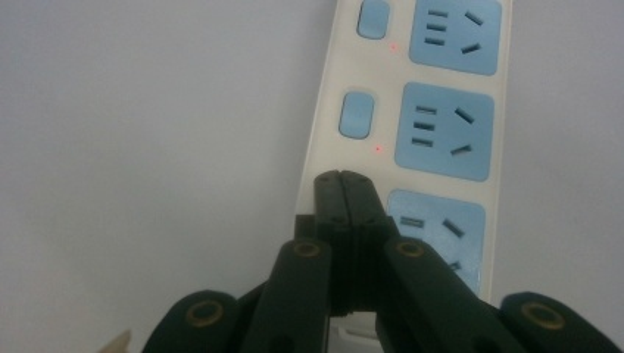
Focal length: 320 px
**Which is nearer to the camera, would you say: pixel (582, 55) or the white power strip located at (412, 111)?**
Depth-wise, of pixel (582, 55) and the white power strip located at (412, 111), the nearer is the white power strip located at (412, 111).

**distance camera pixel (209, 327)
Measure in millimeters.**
The camera sees pixel (209, 327) at a depth of 54 mm.

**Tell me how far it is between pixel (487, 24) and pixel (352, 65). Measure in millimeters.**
Going straight from pixel (487, 24) to pixel (352, 65) covers 59 mm.

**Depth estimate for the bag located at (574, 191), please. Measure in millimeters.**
No bag in view, so I can't say.

